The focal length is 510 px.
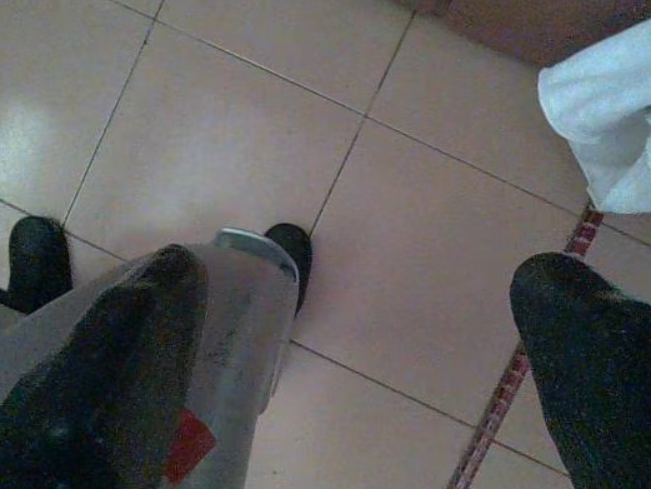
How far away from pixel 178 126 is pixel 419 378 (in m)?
0.437

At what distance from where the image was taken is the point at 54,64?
62.0 centimetres

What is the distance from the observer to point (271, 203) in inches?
24.93

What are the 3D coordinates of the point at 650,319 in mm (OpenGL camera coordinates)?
(44, -10, -69)

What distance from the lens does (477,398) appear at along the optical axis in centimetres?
64.1

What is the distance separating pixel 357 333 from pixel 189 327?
0.563 m

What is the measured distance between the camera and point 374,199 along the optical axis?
2.075ft

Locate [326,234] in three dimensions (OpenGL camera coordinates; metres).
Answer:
(0.001, 0.013, -0.636)

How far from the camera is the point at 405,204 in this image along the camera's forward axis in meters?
0.632

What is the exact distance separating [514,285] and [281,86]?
1.845ft

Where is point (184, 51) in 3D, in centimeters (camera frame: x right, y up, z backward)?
(-17.4, 23.8, -61.7)

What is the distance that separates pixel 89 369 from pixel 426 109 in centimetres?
60.1

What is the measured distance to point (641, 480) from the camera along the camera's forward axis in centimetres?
6.4

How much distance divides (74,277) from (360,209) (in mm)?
377

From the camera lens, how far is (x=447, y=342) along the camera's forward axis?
0.638 m

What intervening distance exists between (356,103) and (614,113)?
301 mm

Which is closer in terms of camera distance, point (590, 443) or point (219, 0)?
point (590, 443)

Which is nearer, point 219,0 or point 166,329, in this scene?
point 166,329

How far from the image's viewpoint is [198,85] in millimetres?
621

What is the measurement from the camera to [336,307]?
642 millimetres

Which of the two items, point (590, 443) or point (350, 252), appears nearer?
point (590, 443)
